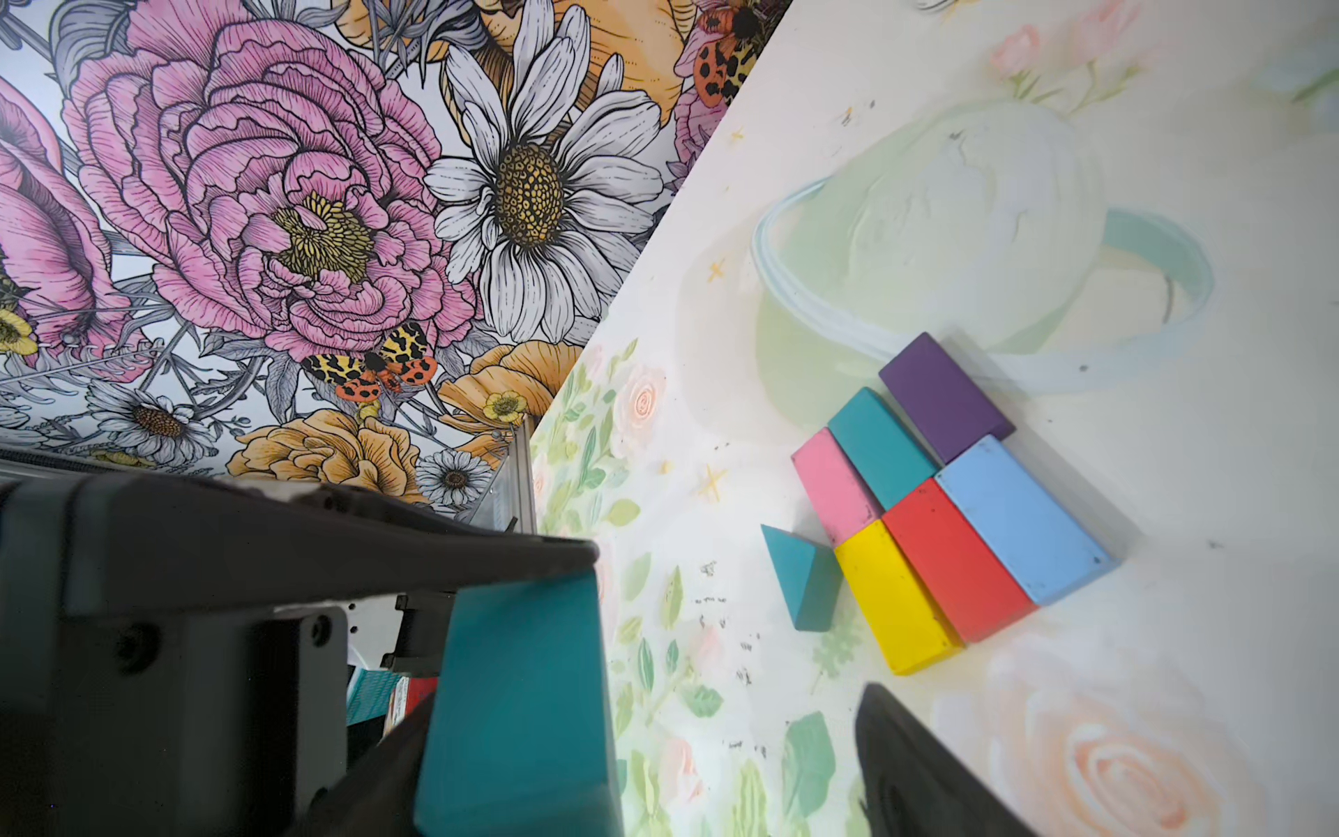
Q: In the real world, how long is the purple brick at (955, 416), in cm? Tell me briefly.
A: About 5.6 centimetres.
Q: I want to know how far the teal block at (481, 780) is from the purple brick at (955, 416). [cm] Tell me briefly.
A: Somewhere around 22.6 centimetres.
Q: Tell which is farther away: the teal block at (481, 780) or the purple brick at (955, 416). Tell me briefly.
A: My answer is the purple brick.
